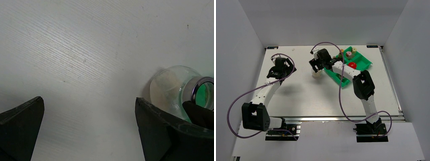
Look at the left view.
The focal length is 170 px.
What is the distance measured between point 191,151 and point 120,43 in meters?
0.27

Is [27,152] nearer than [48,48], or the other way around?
[27,152]

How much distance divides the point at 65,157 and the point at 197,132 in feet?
0.89

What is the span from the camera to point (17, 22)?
24.8cm

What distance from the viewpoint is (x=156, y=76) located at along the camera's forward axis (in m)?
0.35

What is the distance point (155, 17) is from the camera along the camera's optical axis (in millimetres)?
352

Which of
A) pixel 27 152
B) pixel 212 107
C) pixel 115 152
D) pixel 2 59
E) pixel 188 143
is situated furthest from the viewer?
pixel 115 152

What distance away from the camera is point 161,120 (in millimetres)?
94

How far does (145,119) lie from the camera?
0.12 metres

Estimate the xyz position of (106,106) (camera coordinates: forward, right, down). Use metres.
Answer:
(0.317, -0.002, 0.050)

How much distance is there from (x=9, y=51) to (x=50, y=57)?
0.06 metres

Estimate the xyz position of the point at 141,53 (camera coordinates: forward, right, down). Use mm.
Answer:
(343, 69, -54)

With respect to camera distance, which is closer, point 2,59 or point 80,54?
point 2,59

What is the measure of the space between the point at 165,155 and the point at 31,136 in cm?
9.1

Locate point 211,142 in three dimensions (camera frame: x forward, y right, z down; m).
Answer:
(0.055, 0.034, 0.020)

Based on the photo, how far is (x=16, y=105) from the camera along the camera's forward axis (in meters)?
0.25

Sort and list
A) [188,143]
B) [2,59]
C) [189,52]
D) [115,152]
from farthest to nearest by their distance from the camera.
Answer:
[189,52] → [115,152] → [2,59] → [188,143]

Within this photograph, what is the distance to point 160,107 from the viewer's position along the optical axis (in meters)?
0.31

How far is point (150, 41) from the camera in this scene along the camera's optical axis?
35.0 cm

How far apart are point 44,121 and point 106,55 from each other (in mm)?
162

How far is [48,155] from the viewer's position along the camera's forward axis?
0.909ft

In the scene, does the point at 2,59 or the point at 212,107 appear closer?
the point at 2,59

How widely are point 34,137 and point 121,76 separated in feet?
0.74
